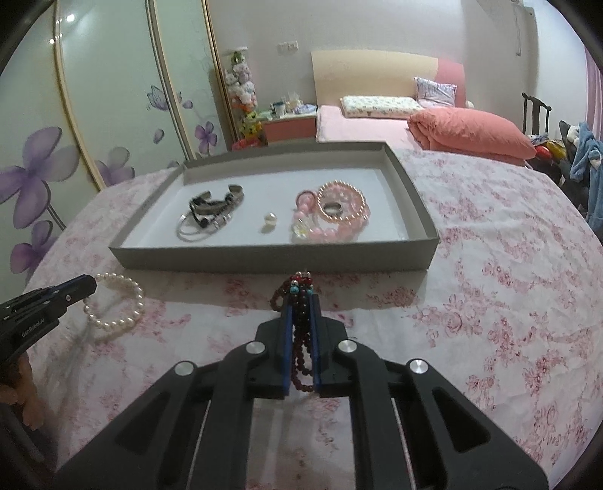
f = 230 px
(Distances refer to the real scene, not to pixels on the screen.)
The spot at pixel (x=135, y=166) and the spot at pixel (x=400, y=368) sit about 1399 millimeters from each other.
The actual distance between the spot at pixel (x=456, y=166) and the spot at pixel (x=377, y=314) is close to 304 millimeters.
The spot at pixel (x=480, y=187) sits 252 millimeters from the camera.
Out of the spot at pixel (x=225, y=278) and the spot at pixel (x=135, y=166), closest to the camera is the spot at pixel (x=225, y=278).
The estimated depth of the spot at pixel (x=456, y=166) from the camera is 298 millimeters.
